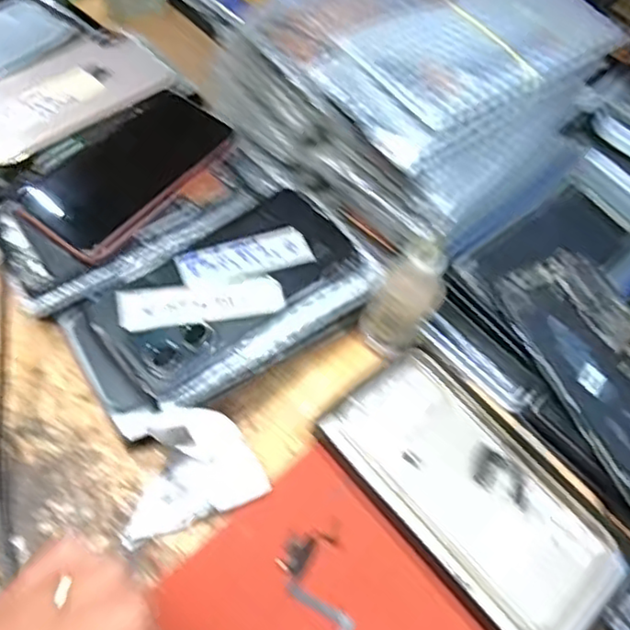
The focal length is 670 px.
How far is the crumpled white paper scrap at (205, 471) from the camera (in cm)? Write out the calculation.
Endpoints: (120, 540), (269, 479)
Physical size ~ 9.0 cm
Size in pixels = sqrt((269 - 120)**2 + (540 - 479)**2) = 161 px
Depth = focal length * physical size / size in pixels = 670 * 9.0 / 161 = 37.5 cm
